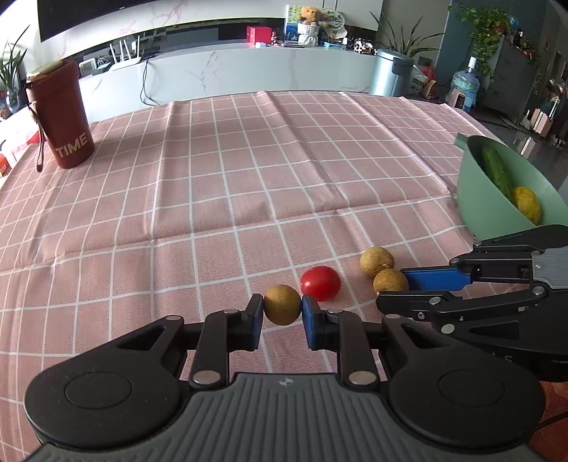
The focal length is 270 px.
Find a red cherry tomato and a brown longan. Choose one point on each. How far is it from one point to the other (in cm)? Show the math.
Red cherry tomato: pixel (320, 283), depth ≈ 18.4 cm
Brown longan: pixel (282, 305), depth ≈ 13.5 cm
Difference across the image ≈ 2.6 cm
Depth difference = 18.4 - 13.5 = 4.9 cm
Straight-line distance = √(difference across the image² + depth difference²) = √(2.6² + 4.9²) = 5.5 cm
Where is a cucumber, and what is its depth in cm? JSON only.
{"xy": [495, 171], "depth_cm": 24.8}
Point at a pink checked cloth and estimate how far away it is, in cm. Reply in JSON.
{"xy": [249, 178], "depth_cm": 28.3}
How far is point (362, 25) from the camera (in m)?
1.464
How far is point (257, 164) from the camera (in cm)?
30.2
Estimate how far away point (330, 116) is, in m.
0.410
